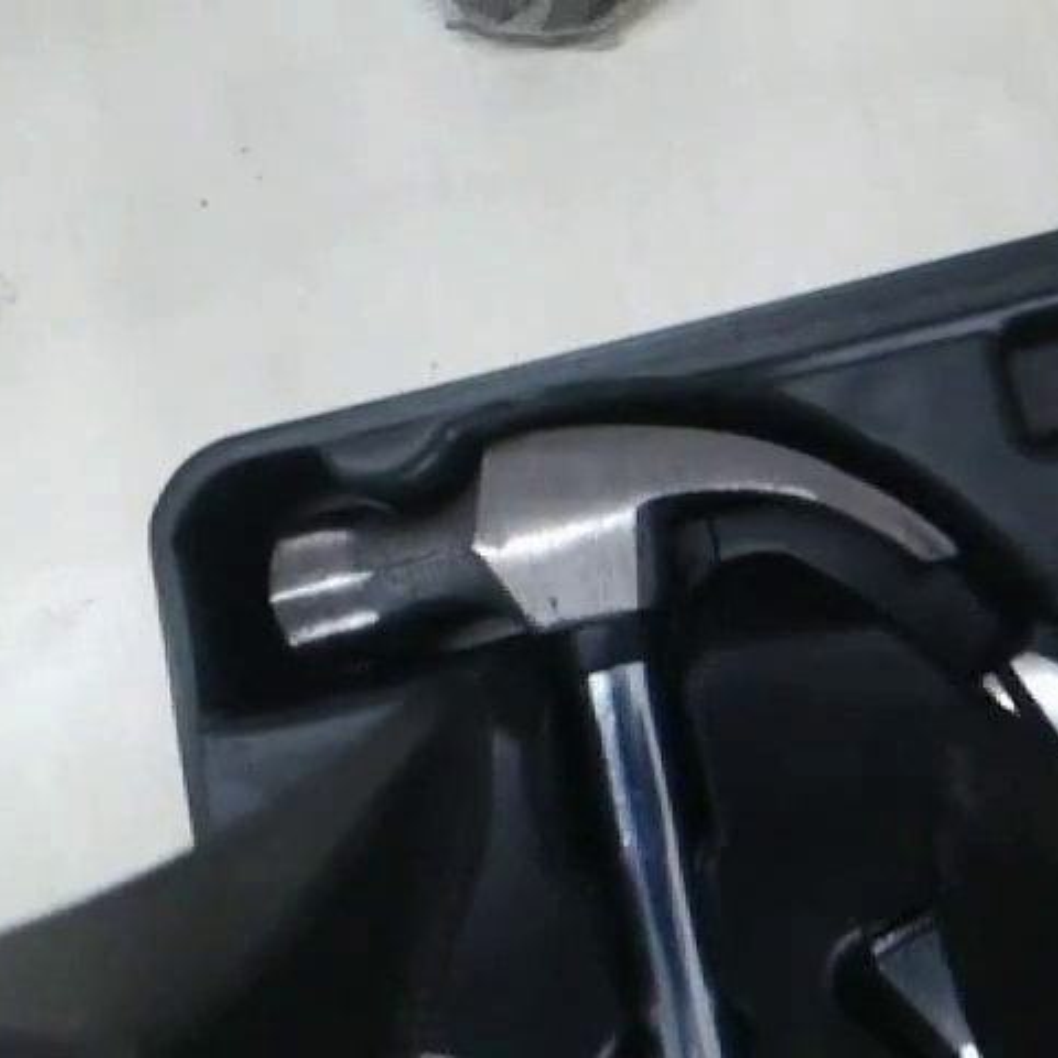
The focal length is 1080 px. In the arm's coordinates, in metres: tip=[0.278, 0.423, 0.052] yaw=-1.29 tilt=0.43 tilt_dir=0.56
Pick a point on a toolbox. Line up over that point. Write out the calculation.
Toolbox: pixel (977, 384)
Where the gripper would land: (716, 746)
Offset right in the picture ≈ 0.034 m
Offset up in the picture ≈ 0.050 m
Picture right, in the arm's axes = (cos(yaw), sin(yaw)) = (cos(-1.29), sin(-1.29)) = (0.277, -0.961)
Picture up, in the arm's axes = (-sin(yaw), cos(yaw)) = (0.961, 0.277)
Move = offset right × picture right + offset up × picture up = 0.034 × (0.277, -0.961) + 0.050 × (0.961, 0.277) = (0.057, -0.019) m
Target = tip + move = (0.278, 0.423) + (0.057, -0.019) = (0.335, 0.404) m
Distance to move = √(0.057² + (-0.019)²) = 0.060 m
Lined up before the move (within 0.02 m)? 0.060 ≥ 0.02, so no
